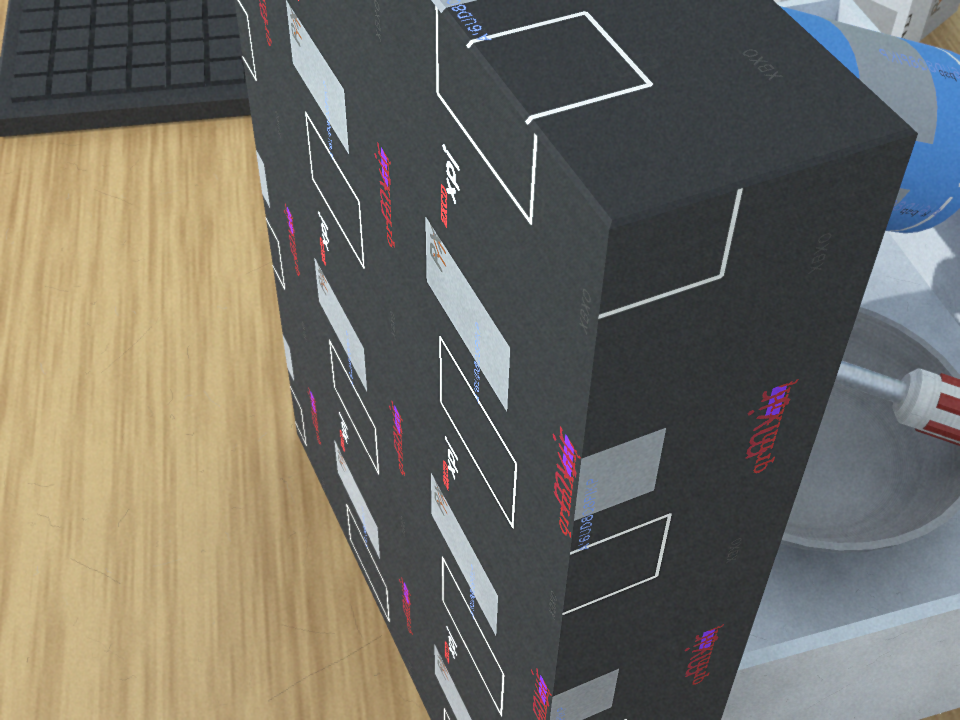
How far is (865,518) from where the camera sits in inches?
18.58

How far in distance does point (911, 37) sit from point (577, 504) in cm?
53.5

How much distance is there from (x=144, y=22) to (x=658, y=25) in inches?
20.19

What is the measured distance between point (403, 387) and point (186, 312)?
0.842ft

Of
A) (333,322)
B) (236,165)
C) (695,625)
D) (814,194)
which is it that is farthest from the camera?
(236,165)

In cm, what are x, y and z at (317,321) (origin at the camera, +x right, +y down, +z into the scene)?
(-5.0, -1.2, 39.3)

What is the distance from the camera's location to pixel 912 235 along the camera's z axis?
56.6 cm

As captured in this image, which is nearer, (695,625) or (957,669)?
(695,625)

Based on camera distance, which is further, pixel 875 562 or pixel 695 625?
pixel 875 562

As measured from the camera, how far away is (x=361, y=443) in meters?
0.388

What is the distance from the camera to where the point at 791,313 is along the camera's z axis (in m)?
0.212

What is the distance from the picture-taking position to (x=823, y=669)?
0.374m

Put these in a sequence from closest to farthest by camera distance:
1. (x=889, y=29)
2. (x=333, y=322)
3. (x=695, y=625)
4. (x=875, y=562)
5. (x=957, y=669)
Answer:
(x=695, y=625) < (x=333, y=322) < (x=957, y=669) < (x=875, y=562) < (x=889, y=29)

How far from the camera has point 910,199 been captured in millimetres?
475

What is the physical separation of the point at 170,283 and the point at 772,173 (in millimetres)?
415

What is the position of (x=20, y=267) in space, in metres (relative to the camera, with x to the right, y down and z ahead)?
(-0.202, -0.041, 0.565)

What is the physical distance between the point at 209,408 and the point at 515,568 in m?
0.268

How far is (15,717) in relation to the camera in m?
0.424

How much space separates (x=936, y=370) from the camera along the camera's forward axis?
494 mm

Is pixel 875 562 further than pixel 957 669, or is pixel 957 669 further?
pixel 875 562

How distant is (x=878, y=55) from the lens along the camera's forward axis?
453 mm

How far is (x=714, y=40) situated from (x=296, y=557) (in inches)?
12.08

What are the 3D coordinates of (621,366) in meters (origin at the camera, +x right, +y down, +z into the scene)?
(0.022, 0.001, 0.201)
